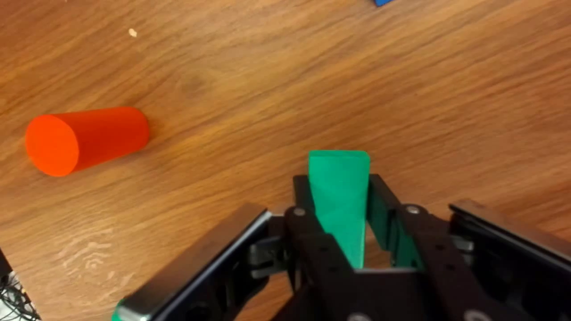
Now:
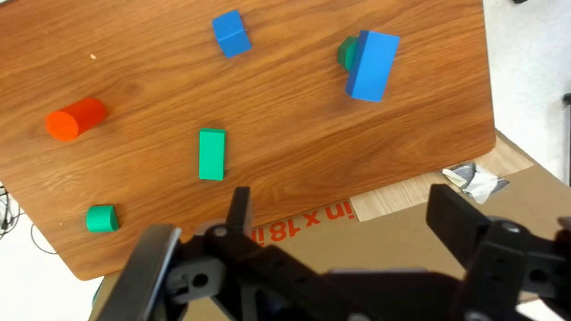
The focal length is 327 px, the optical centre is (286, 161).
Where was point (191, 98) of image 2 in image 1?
[299, 98]
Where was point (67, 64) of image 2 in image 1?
[94, 51]
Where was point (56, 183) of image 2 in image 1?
[74, 256]
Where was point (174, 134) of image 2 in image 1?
[263, 170]
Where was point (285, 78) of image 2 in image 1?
[508, 38]
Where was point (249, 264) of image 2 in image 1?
on the gripper
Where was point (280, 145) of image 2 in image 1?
[486, 190]
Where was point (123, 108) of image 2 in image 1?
[178, 123]
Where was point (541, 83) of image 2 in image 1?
out of view
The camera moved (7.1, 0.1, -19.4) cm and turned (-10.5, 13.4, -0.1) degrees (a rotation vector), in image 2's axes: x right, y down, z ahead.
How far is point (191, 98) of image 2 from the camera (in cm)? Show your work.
In image 1: (299, 98)
Lens distortion: small
With the camera's turn undone = (299, 98) rotated by (10.5, -13.4, 0.1) degrees = (220, 31)
Disparity in y = 31 - 98 = -67 px
Pixels from centre = 31 - 161 = -130 px
Depth = (focal length * move down - pixels from centre * move ahead) / disparity = (327 * 0.1 - (-130) * (-19.4)) / (-67) = (32.7 - 2522) / (-67) = -2489.3 / (-67) = 37.2 cm
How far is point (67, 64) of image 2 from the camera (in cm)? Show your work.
In image 1: (94, 51)
Lens distortion: small
With the camera's turn undone = (94, 51) rotated by (10.5, -13.4, 0.1) degrees = (-55, -54)
Disparity in x = -55 - 67 = -122 px
Pixels from centre = -55 - 286 = -341 px
Depth = (focal length * move right - pixels from centre * move ahead) / disparity = (327 * 7.1 - (-341) * (-19.4)) / (-122) = (2321.7 - 6615.4) / (-122) = -4293.7 / (-122) = 35.2 cm
